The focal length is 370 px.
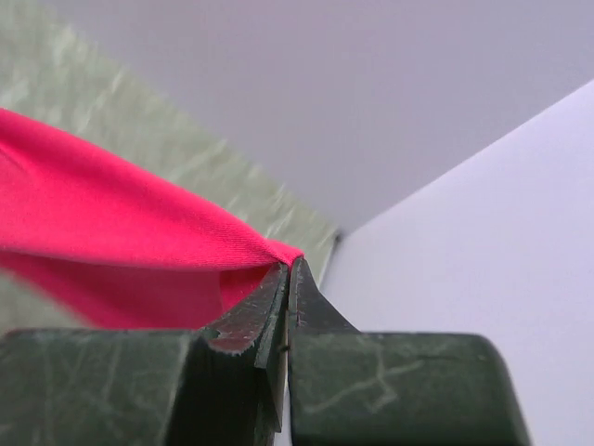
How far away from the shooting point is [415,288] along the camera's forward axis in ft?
1.840

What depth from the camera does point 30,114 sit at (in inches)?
23.33

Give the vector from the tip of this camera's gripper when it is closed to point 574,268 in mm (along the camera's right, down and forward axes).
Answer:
(282, 30, 221)

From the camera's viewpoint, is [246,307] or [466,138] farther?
[466,138]

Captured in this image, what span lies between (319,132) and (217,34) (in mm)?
253

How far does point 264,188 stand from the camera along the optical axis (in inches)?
31.93

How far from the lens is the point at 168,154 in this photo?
0.708 m

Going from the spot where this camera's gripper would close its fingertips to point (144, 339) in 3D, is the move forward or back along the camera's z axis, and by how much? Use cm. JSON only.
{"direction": "back", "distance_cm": 11.6}

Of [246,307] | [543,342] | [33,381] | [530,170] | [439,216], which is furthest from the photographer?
[439,216]

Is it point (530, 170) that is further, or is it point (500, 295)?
point (530, 170)

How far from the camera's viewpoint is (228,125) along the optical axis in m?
0.775

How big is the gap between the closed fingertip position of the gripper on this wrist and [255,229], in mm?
606

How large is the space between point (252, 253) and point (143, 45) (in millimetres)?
718

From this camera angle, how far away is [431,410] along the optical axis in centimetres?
3.0

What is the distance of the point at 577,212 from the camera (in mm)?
405

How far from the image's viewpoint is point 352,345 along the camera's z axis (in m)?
0.033

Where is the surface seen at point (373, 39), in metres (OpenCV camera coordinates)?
(0.108, -0.285, 0.569)

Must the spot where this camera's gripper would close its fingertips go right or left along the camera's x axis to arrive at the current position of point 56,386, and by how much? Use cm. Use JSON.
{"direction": "left", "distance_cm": 1.6}

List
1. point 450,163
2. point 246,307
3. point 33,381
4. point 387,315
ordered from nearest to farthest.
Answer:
point 33,381 < point 246,307 < point 387,315 < point 450,163

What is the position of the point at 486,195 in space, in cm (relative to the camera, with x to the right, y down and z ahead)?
(27.9, -3.9, 55.5)

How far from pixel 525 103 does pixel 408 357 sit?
2.166 ft

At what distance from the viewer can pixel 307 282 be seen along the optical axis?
11.4 centimetres

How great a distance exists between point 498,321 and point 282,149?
527 millimetres

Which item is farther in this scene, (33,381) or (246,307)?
(246,307)

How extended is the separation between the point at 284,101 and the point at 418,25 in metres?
0.268

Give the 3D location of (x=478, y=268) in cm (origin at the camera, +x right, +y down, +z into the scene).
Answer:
(22.9, 6.3, 47.8)

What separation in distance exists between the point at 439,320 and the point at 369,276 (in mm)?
220
